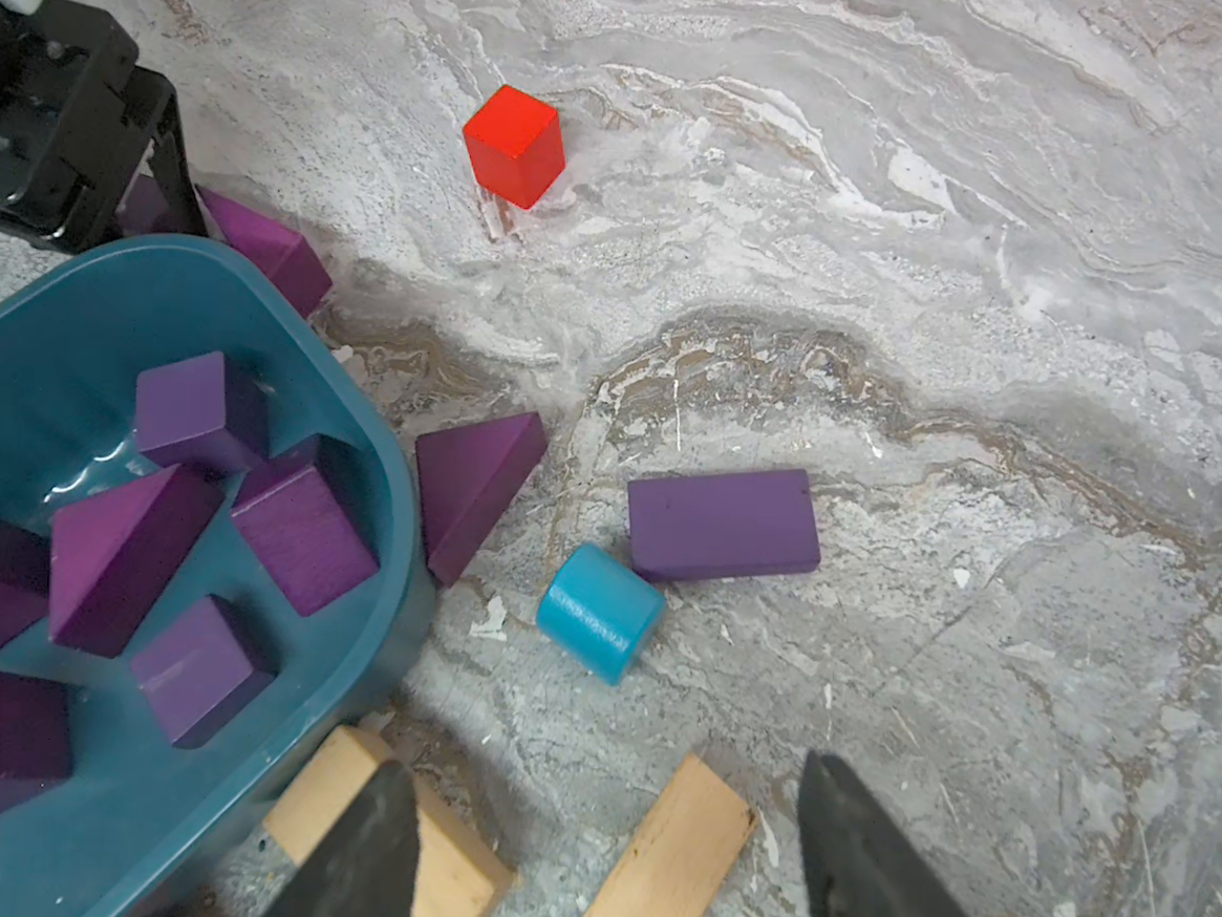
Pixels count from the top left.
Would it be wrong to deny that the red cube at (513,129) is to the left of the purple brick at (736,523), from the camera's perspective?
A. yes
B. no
A.
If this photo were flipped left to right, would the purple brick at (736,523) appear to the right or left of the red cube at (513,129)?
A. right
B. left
B.
